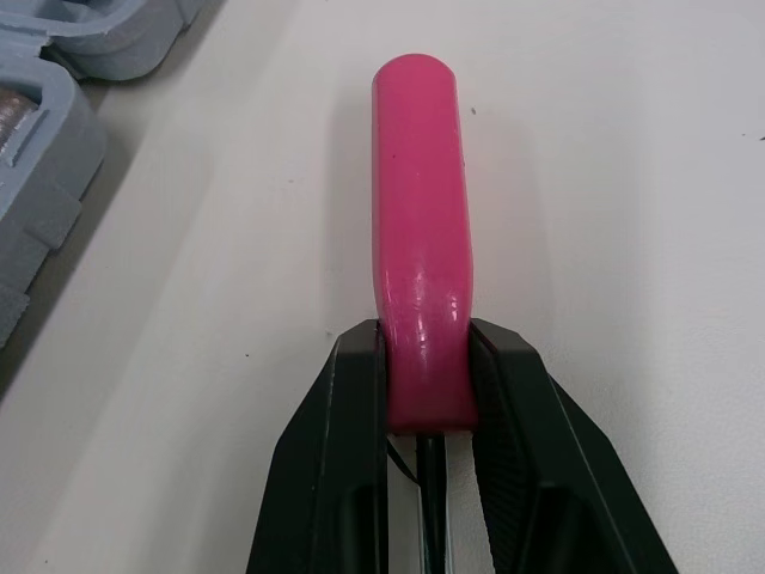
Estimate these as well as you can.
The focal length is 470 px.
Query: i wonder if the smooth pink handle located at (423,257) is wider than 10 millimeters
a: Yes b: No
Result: a: Yes
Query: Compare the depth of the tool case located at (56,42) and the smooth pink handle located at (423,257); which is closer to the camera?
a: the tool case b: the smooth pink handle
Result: b: the smooth pink handle
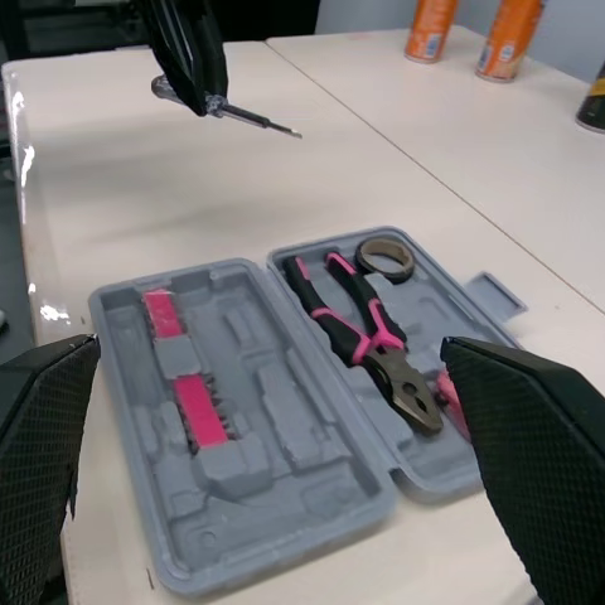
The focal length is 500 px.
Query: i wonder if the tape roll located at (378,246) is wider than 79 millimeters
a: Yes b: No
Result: b: No
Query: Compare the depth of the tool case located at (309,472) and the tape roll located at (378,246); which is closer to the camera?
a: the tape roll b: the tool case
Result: b: the tool case
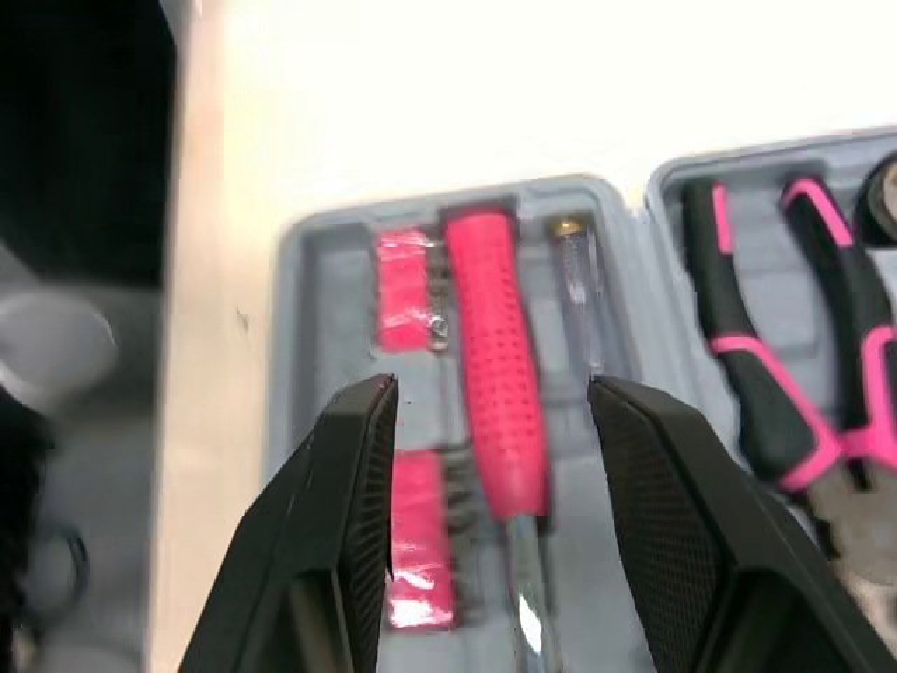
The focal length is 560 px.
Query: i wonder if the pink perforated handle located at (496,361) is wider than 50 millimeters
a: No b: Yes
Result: a: No
